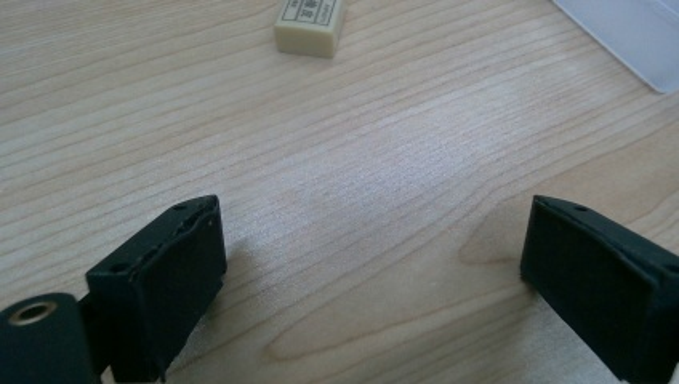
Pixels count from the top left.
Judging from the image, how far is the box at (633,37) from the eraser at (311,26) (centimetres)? 13.2cm
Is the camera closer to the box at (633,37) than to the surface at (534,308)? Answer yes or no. no
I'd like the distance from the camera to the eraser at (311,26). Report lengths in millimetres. 126mm
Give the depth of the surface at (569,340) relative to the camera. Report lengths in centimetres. 9.2cm
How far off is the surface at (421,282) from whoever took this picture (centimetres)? 9.8cm
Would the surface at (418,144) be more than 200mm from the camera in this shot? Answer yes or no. no
